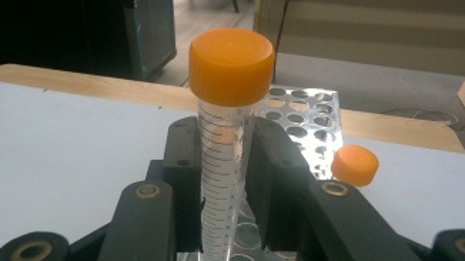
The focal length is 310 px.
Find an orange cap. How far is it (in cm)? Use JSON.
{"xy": [231, 54], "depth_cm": 6.3}
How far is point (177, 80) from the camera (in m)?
1.985
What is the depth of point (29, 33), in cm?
131.1
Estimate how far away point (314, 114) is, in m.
0.291
